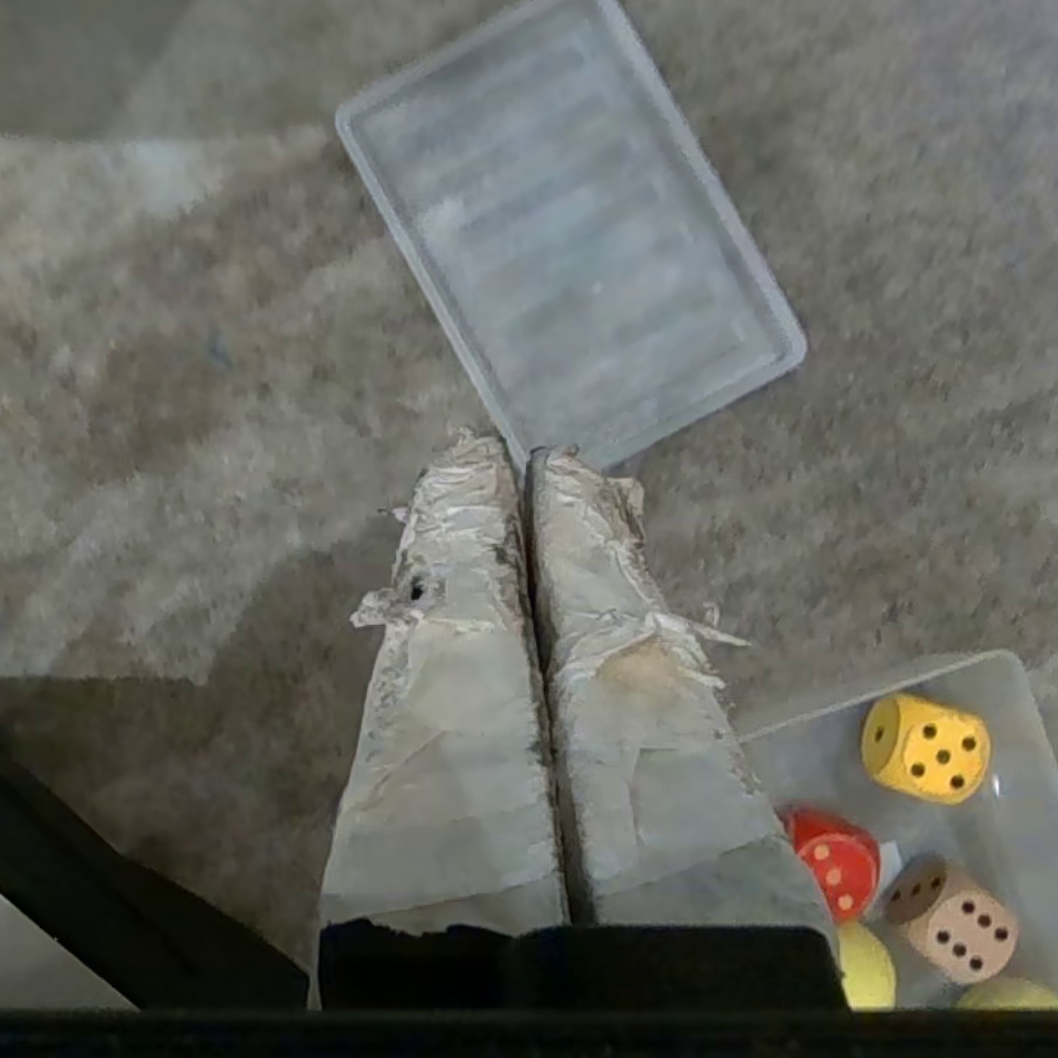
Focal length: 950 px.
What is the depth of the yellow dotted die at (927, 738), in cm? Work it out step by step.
Physical size ≈ 5.2 cm
Endpoints: (909, 794), (940, 703)
Size in the image = √((940 - 909)² + (794 - 703)²) = 96 px
Depth = focal length × physical size / size in the image = 950 × 5.2 / 96 = 51.5 cm
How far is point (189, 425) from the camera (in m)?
0.592
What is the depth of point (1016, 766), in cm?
51.8
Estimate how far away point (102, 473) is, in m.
0.595
